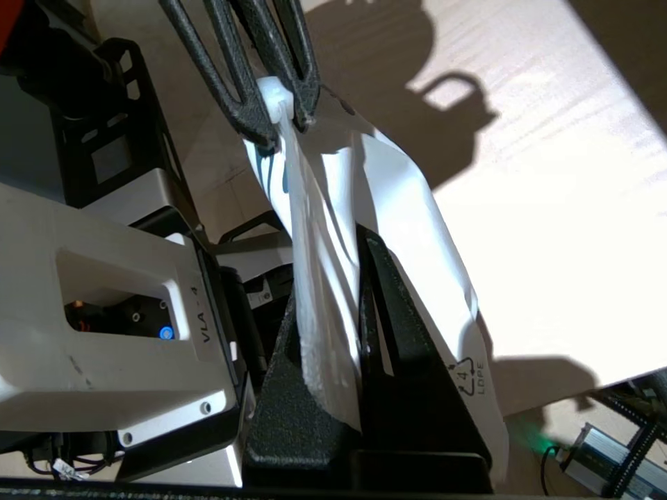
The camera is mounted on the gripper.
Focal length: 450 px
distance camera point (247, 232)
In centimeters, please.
101.4 cm
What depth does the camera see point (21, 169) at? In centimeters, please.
99.6 cm
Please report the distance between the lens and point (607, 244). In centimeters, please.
26.0 cm
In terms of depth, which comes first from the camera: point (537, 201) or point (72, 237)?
point (537, 201)
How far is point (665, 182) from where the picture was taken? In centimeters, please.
25.6 cm
